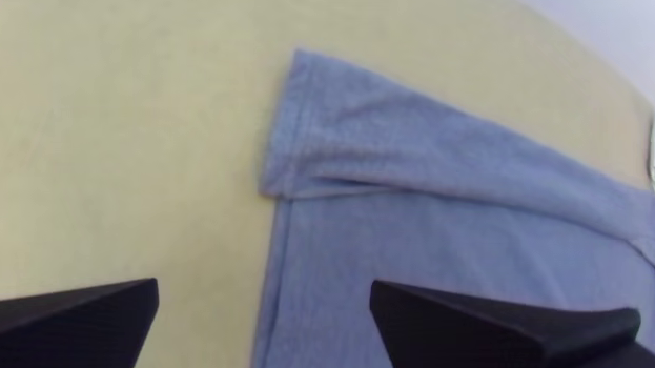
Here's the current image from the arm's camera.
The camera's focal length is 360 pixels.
> Please compute the straight-line distance between the spot at pixel x=110, y=196 and the spot at pixel x=526, y=217. Report lengths in centimeters.
Looks like 31.9cm.
> distance camera the spot at pixel x=526, y=217
Report lengths in centimeters.
It's roughly 28.4cm from the lens.
> camera to the spot at pixel x=409, y=82 distance pls
Report lengths in centimeters.
Somewhere near 27.9cm.
> Is the camera closer to the spot at pixel x=421, y=293 than to the spot at pixel x=116, y=58? Yes or no?
Yes.
> Is the spot at pixel x=382, y=259 out past 30cm from the camera? Yes or no?
No.
> Estimate the distance that separates the spot at pixel x=4, y=108 and the spot at pixel x=382, y=259. Report lengths in centimeters.
Estimated: 28.4cm.
> How far away from the viewer does the spot at pixel x=4, y=108 sit (centimeters)?
Estimated at 17.5cm.
